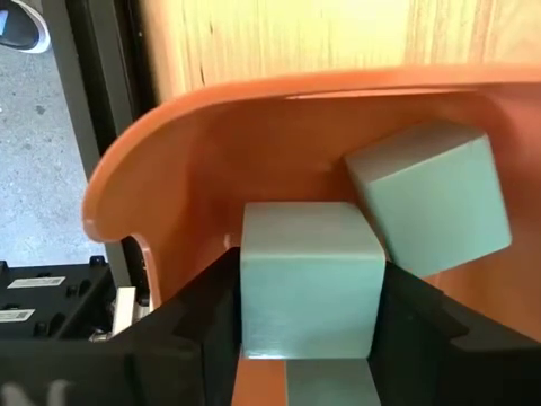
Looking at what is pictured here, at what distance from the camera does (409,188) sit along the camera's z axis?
9.1cm

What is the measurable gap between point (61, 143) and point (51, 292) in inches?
29.41

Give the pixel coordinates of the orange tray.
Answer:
(189, 134)

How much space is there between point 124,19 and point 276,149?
5.5 cm

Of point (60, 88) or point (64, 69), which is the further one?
point (60, 88)

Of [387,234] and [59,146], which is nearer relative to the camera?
[387,234]

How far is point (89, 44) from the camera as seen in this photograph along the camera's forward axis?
10.0 centimetres

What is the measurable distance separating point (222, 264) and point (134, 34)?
0.07 meters

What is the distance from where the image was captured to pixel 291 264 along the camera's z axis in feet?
0.26

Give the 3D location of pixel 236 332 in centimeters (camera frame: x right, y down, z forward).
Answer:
(-0.8, 2.9, 8.2)

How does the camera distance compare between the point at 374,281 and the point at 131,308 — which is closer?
the point at 374,281

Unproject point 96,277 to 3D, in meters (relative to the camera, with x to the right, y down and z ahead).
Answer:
(-0.144, 0.062, 0.299)

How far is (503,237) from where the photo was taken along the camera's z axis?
0.10 meters

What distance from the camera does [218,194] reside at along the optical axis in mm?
113

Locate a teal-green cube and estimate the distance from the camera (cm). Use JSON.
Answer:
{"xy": [310, 265], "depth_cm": 8.0}

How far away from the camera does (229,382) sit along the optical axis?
0.253 ft

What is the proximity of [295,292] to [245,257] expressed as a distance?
0.01 metres

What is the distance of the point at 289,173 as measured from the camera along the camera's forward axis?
11.2 centimetres

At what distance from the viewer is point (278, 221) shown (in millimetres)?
95
